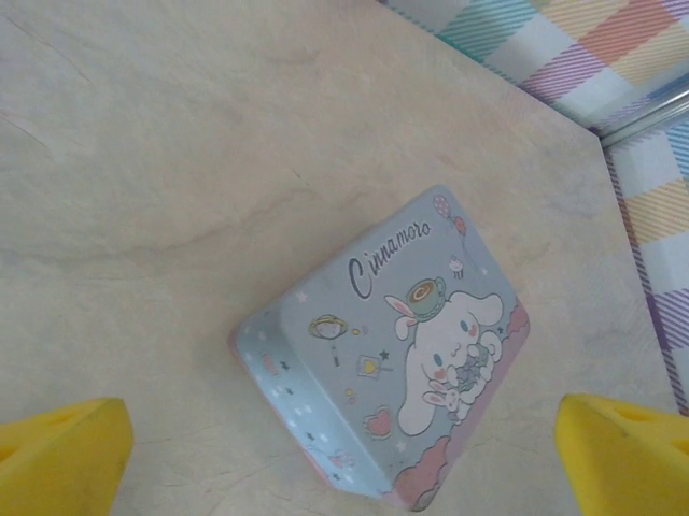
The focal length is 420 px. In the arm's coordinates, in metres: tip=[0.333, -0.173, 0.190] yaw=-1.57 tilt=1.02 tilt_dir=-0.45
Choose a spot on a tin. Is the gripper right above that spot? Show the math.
Tin: pixel (398, 355)
Where the gripper would land: (153, 438)
Error right in the picture: about 0.104 m
Error up in the picture: about 0.042 m
Picture right, in the arm's axes = (cos(yaw), sin(yaw)) = (cos(-1.57), sin(-1.57)) = (0.001, -1.000)
Picture up, in the arm's axes = (-sin(yaw), cos(yaw)) = (1.000, 0.001)
Move = error right * picture right + error up * picture up = 0.104 * (0.001, -1.000) + 0.042 * (1.000, 0.001) = (0.042, -0.104) m
New position = tip + move = (0.333, -0.173) + (0.042, -0.104) = (0.375, -0.277) m
Length of the move = sqrt(0.042^2 + (-0.104)^2) = 0.112 m
Lined up (within 0.02 m)? 0.112 >= 0.02, so no
